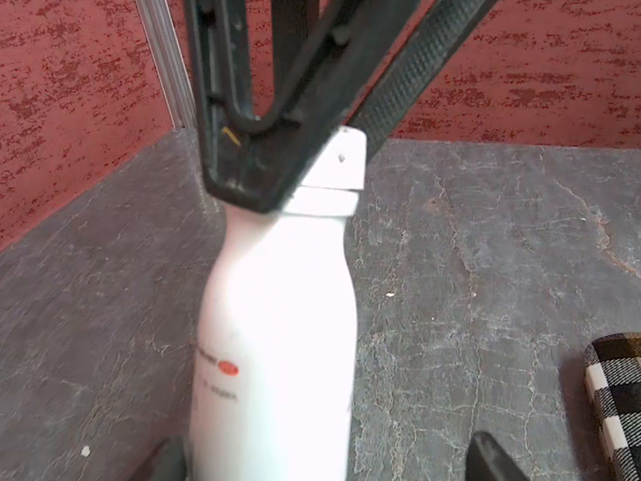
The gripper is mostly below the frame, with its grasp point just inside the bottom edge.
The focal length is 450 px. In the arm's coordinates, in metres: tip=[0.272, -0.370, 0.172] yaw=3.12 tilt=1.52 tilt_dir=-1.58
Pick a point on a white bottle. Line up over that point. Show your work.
White bottle: at (270, 423)
Where the gripper would land: (321, 463)
Offset right in the picture ≈ -0.007 m
Offset up in the picture ≈ -0.004 m
Picture right, in the arm's axes = (cos(yaw), sin(yaw)) = (cos(3.12), sin(3.12)) = (-1.000, 0.022)
Picture up, in the arm's axes = (-sin(yaw), cos(yaw)) = (-0.022, -1.000)
Move = offset right × picture right + offset up × picture up = -0.007 × (-1.000, 0.022) + (-0.004) × (-0.022, -1.000) = (0.007, 0.004) m
New position = tip + move = (0.272, -0.370) + (0.007, 0.004) = (0.279, -0.366) m
Length of the move = √(0.007² + 0.004²) = 0.008 m
Lined up already (within 0.02 m)? 0.008 < 0.02, so yes
